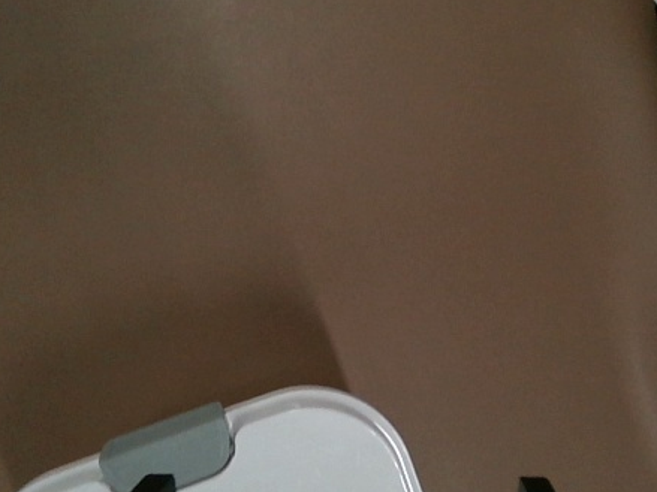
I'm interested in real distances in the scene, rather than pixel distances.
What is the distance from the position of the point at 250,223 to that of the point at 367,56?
0.164m

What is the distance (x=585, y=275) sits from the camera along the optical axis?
1.592 feet

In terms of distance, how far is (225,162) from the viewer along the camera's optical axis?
462 mm

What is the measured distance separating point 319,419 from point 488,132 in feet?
0.960

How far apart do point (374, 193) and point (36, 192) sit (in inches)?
9.92

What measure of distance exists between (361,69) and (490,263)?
190 millimetres

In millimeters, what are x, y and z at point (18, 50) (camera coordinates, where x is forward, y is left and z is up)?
(453, 223, 141)

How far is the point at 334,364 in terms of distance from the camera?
0.462 m

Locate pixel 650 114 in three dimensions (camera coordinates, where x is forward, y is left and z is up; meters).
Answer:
(0.499, -0.286, 0.118)

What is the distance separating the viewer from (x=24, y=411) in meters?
0.440

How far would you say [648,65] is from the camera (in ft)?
1.647

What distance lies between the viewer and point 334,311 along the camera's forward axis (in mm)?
464

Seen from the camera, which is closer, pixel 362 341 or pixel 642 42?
pixel 362 341

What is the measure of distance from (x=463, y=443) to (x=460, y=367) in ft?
0.212

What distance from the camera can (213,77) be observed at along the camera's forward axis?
46.5cm

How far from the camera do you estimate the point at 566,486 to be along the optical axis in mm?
474

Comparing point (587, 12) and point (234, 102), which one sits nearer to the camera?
point (234, 102)

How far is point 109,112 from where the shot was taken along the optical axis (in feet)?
1.498

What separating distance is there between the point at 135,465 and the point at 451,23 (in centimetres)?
40.4

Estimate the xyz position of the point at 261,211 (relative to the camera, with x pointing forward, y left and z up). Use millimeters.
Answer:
(463, 51, 26)

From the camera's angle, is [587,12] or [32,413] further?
[587,12]
